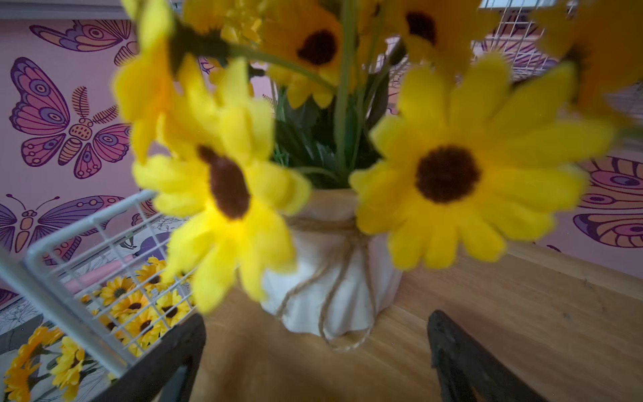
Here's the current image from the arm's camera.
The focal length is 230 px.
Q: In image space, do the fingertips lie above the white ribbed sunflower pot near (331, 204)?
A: No.
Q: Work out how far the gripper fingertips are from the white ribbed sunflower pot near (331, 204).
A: 0.054 meters.
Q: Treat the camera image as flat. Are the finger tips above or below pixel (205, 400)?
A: Above.
